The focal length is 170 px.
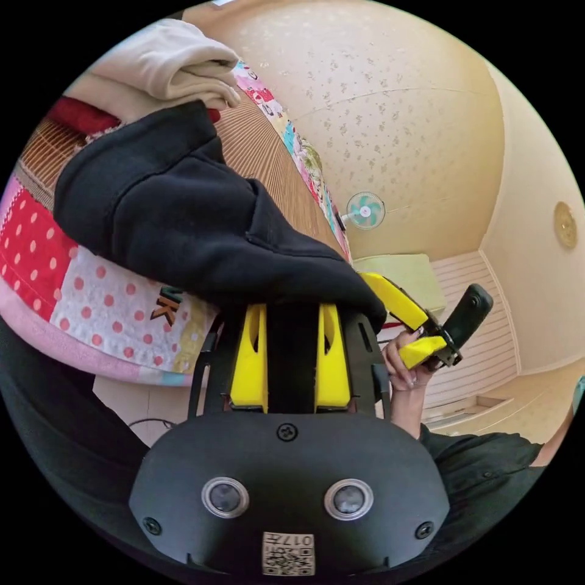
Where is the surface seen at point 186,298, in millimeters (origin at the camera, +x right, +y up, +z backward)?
(-111, 1, -151)

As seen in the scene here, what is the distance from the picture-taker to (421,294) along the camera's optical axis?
1.683 meters

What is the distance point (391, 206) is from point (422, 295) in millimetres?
1045

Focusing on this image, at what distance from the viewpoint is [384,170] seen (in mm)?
1086

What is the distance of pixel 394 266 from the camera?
6.139ft

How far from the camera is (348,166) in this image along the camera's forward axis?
1.090 metres

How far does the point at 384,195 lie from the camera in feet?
4.225

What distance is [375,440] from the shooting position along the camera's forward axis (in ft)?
0.136

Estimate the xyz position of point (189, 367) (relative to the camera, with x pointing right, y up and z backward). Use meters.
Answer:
(-0.113, -0.071, -0.151)

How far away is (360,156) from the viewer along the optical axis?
39.85 inches

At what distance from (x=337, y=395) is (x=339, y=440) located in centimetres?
2.1

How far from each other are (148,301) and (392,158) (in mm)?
1695

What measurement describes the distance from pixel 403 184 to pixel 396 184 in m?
0.077

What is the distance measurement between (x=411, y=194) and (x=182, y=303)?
1.890 m

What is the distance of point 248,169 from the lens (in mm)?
291

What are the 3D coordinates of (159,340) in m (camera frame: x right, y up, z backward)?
(-0.126, -0.038, -0.126)

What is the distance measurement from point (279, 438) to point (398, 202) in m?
1.877

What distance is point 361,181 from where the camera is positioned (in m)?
1.194
